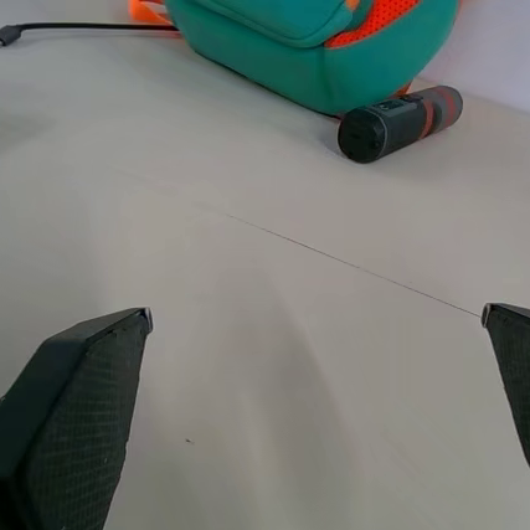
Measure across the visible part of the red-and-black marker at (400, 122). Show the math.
Real span ≈ 3.6 cm
Edge pixels: (393, 99), (408, 144)
Span in pixels = √((408 − 393)² + (144 − 99)²) = 47 px
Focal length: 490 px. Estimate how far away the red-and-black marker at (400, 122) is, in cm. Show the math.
Distance from the camera = focal length × real span ÷ span in pixels = 490 × 3.6 ÷ 47 = 37.5 cm
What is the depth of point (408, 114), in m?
0.380
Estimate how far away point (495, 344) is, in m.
0.101
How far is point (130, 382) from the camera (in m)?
0.092
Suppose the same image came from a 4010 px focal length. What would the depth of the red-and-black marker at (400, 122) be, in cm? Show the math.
Distance from the camera = focal length × real span ÷ span in pixels = 4010 × 3.6 ÷ 47 = 307.1 cm
